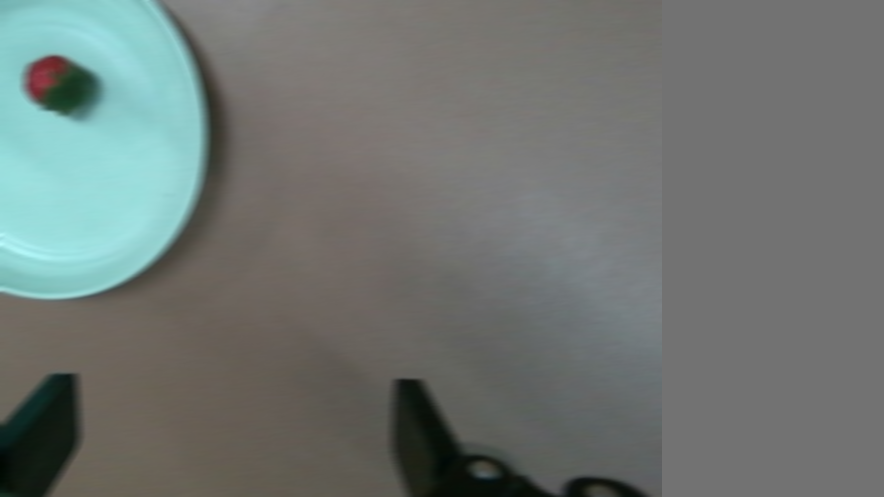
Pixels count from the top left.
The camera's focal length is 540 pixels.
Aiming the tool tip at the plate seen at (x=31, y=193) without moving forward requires 13.6 cm to the left and 5.5 cm up.
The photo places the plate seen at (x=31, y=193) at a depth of 32.6 cm.
